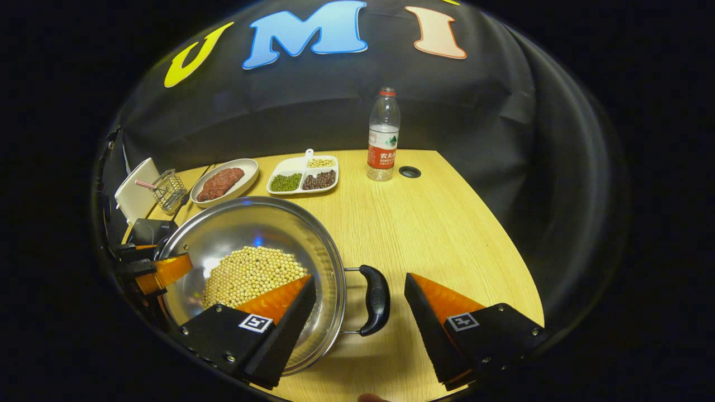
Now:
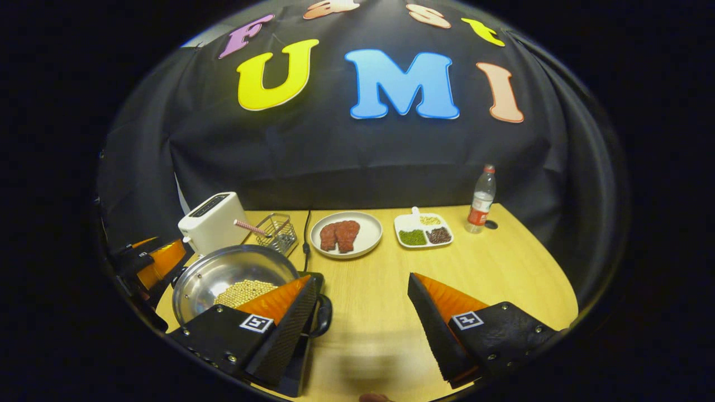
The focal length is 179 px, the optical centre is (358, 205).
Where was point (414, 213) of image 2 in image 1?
[306, 155]
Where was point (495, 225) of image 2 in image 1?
[416, 174]
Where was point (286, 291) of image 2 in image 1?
on the gripper
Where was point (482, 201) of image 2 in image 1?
[378, 133]
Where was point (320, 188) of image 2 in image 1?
[218, 140]
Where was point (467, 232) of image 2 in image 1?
[367, 178]
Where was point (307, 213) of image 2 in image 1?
[208, 167]
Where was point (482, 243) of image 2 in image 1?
[384, 192]
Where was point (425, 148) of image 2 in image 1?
[318, 83]
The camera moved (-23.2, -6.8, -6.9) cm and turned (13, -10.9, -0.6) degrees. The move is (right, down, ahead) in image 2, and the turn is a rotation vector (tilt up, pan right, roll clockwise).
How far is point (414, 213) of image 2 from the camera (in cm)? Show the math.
Match in image 1: (306, 155)
Lens distortion: too large to triangulate
Depth by eye ~ 57.2 cm
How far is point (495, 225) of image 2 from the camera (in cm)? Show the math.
Match in image 1: (416, 174)
Lens distortion: too large to triangulate
Depth by eye ~ 46.9 cm
